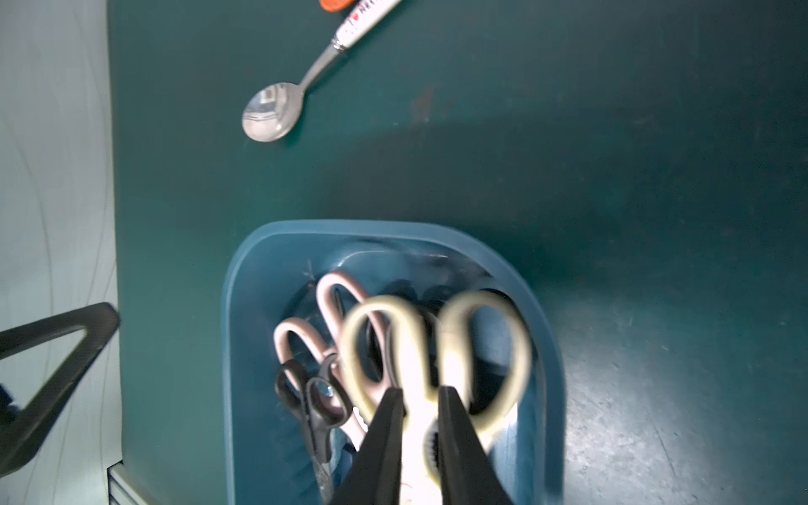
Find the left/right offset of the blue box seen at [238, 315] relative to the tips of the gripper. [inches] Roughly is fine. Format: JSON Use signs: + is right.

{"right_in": -4}

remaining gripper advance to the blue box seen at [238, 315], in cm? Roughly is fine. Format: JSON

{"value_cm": 6}

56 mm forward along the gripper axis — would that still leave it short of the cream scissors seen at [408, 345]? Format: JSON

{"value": false}

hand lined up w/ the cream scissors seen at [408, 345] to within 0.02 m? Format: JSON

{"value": true}

